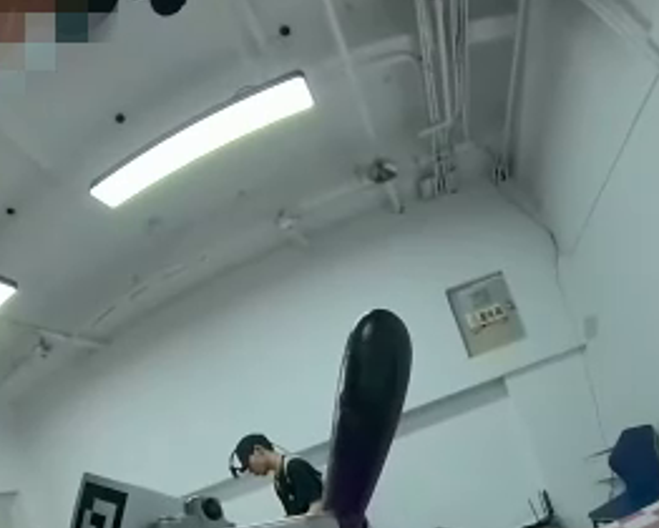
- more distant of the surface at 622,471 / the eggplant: The surface at 622,471.
